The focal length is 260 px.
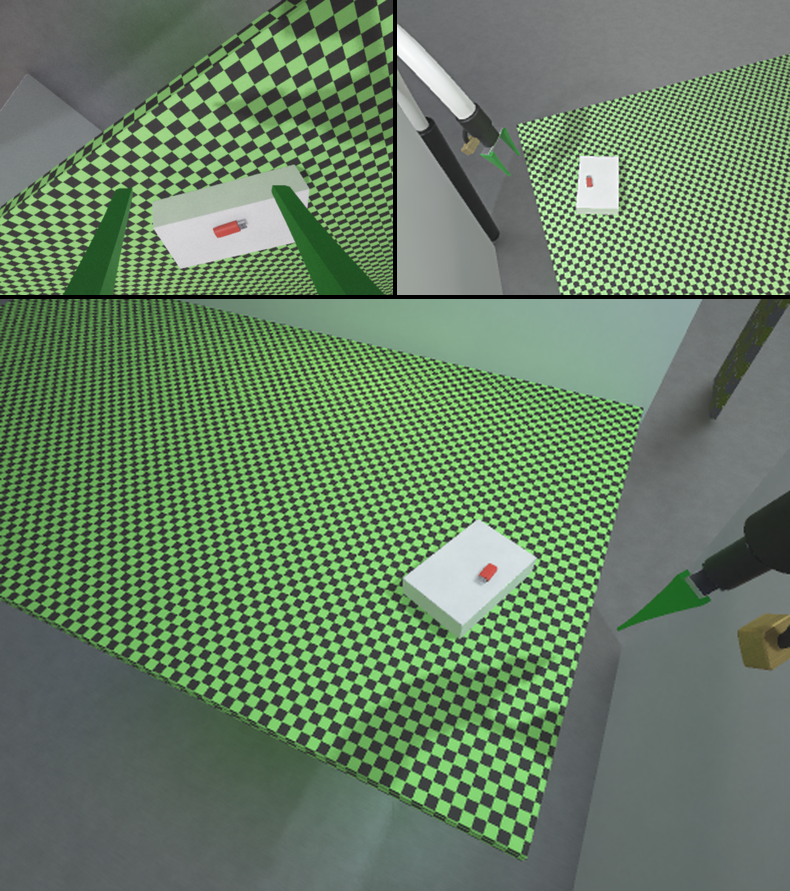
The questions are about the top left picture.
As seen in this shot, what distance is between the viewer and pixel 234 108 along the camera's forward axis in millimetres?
259

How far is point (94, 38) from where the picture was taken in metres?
1.065

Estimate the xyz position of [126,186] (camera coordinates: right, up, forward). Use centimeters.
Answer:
(-8.5, -4.7, 31.0)

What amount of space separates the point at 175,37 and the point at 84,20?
0.373 m

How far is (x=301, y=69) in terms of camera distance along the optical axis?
0.243 meters

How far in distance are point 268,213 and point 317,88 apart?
0.153m

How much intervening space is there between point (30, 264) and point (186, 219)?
0.933 feet

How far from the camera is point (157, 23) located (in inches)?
42.28

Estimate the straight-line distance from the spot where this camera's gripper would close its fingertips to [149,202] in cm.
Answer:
23.7

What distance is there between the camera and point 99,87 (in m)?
1.212

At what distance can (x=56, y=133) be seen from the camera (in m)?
1.072

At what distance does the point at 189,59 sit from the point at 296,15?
1.041 m

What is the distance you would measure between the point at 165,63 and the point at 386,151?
101.0 centimetres

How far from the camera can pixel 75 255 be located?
1.304 ft

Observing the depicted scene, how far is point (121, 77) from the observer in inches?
47.22

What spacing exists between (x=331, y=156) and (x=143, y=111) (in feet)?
0.762

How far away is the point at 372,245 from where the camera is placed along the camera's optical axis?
530mm

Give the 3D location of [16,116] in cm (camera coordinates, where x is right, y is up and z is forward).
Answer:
(-67.8, 11.5, 93.3)

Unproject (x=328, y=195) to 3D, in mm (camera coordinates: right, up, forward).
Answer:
(187, -68, 389)
